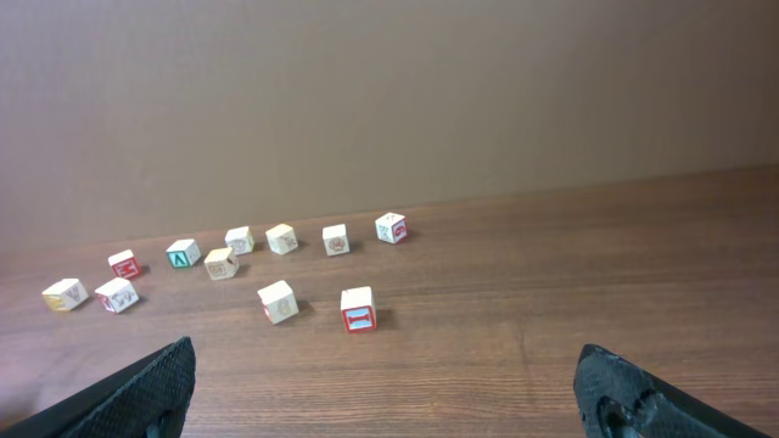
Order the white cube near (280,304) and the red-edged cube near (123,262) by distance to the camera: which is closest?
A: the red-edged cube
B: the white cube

B

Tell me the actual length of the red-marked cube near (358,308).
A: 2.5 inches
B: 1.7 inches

B

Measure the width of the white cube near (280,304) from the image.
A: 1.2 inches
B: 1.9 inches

A

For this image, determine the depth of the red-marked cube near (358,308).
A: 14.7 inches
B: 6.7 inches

A

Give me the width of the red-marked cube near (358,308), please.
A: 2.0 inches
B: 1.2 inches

B

